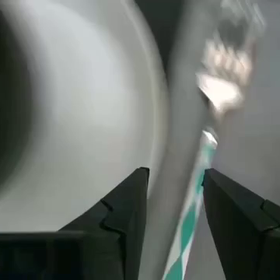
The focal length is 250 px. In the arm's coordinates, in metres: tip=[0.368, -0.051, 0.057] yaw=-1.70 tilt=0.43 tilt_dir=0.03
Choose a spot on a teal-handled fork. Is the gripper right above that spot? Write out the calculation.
Teal-handled fork: at (221, 78)
Going straight down, the gripper lands at: (179, 173)
Offset right in the picture: about 0.027 m
Offset up in the picture: about 0.062 m
Picture right, in the arm's axes = (cos(yaw), sin(yaw)) = (cos(-1.70), sin(-1.70)) = (-0.129, -0.992)
Picture up, in the arm's axes = (-sin(yaw), cos(yaw)) = (0.992, -0.129)
Move = offset right * picture right + offset up * picture up = 0.027 * (-0.129, -0.992) + 0.062 * (0.992, -0.129) = (0.058, -0.035) m
Goal = tip + move = (0.368, -0.051) + (0.058, -0.035) = (0.426, -0.086) m
Length of the move = sqrt(0.058^2 + (-0.035)^2) = 0.068 m
Lined up (within 0.02 m)? 0.068 >= 0.02, so no
